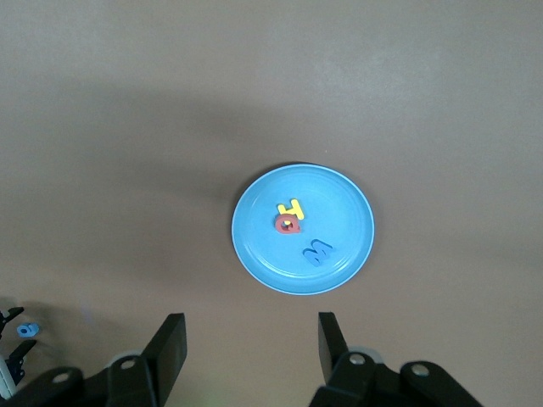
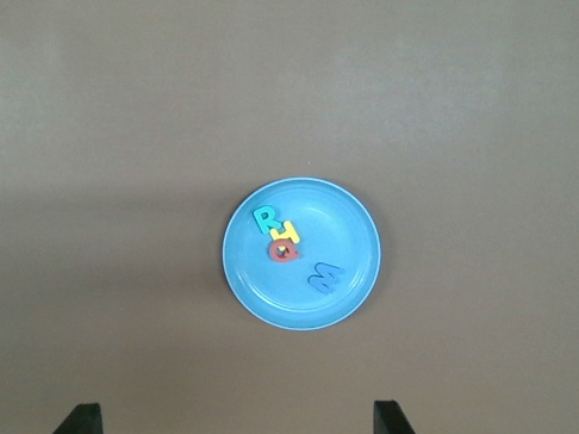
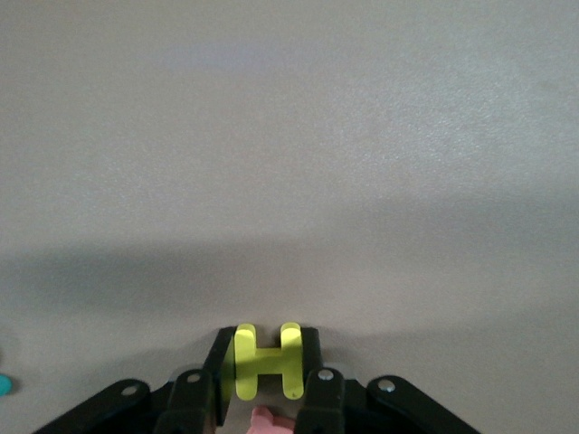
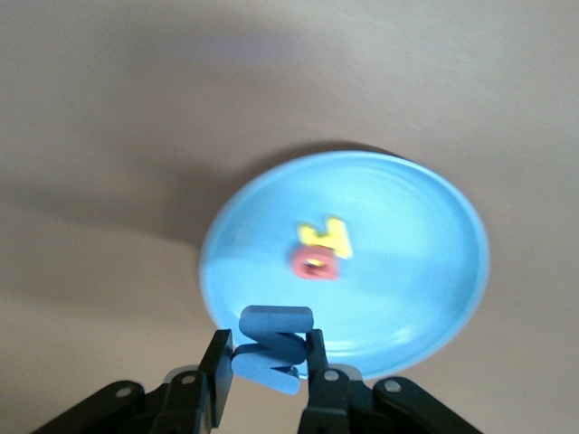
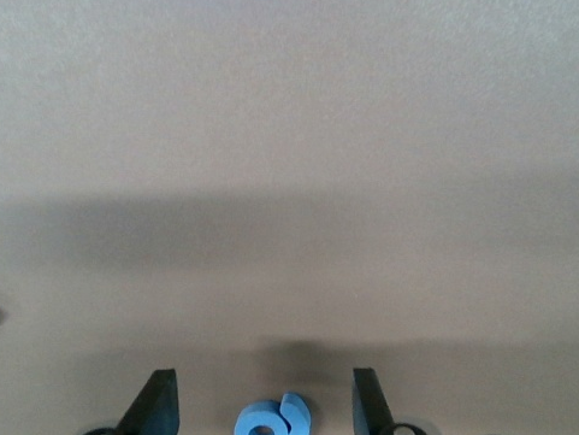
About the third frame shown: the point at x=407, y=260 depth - 157 millimeters
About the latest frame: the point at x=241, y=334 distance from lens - 199 millimeters
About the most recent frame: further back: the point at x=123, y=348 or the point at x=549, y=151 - the point at x=123, y=348
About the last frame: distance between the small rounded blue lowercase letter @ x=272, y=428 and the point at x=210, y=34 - 161 millimeters
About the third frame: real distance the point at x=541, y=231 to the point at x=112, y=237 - 193 millimeters
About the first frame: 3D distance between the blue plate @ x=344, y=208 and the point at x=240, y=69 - 232 millimeters
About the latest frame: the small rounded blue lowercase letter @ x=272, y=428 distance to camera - 197 millimeters
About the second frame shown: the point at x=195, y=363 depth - 632 millimeters
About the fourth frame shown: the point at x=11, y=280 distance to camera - 272 millimeters
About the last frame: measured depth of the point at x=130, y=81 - 180 millimeters
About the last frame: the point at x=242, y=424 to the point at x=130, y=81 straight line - 148 millimeters
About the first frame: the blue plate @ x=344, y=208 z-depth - 463 millimeters
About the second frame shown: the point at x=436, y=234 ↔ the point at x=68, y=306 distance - 507 millimeters
